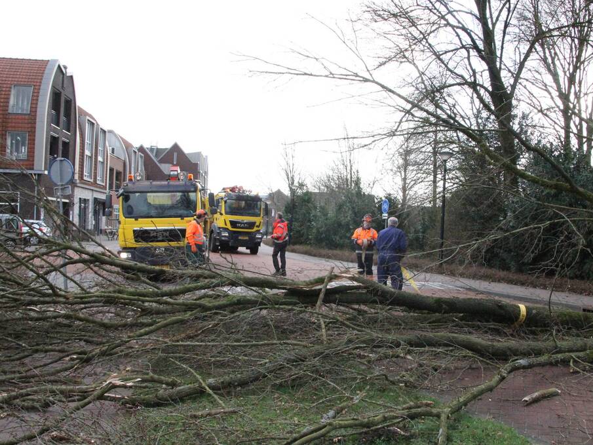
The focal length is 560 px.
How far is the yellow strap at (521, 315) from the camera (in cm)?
634.0
